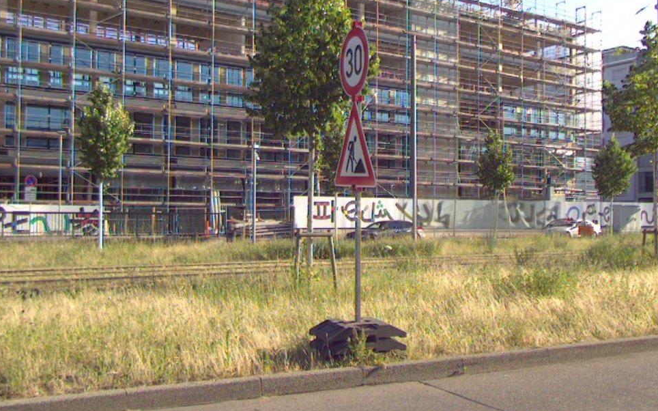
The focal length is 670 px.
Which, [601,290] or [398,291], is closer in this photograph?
[601,290]

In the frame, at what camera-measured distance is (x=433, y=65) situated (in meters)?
60.0

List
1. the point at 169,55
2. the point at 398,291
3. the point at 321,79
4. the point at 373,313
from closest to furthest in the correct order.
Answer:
the point at 373,313
the point at 398,291
the point at 321,79
the point at 169,55

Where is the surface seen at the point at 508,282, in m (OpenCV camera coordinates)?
(2.53, 1.04, 9.50)

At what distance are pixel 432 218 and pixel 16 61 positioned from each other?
30100 millimetres

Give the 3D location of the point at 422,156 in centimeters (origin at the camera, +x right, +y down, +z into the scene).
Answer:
(806, -412, 5802)

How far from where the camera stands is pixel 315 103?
11139 mm

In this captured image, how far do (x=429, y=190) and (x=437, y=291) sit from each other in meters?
50.8

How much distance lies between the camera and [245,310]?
8.54 m

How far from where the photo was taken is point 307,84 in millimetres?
11336

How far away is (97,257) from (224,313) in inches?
554

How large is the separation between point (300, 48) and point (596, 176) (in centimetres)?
3426

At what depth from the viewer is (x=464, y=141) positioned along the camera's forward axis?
61.7 meters

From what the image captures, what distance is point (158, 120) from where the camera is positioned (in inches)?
1817

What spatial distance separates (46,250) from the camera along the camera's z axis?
20.4 m

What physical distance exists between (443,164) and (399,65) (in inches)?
371

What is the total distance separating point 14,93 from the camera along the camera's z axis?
39778 millimetres

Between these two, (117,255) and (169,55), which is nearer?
(117,255)

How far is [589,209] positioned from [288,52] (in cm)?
5342

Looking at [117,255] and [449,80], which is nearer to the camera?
[117,255]

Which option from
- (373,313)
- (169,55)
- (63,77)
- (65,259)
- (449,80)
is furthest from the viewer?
(449,80)

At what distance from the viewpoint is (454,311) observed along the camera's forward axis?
775 cm

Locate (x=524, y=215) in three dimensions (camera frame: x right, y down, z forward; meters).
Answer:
(16.17, 0.80, 55.74)
